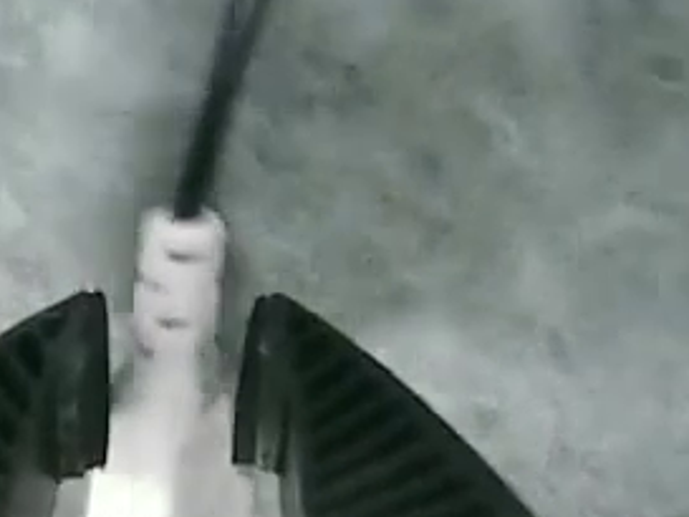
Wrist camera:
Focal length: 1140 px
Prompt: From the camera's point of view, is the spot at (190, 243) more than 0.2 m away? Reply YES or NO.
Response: NO.

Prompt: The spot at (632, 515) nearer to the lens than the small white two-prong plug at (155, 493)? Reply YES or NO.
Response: NO.

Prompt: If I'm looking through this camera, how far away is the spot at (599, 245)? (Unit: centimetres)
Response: The depth is 14 cm.

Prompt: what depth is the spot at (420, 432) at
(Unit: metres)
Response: Estimated at 0.11 m.

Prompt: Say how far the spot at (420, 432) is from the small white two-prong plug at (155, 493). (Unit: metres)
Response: Looks like 0.04 m.

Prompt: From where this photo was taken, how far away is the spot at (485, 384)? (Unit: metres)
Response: Approximately 0.15 m.

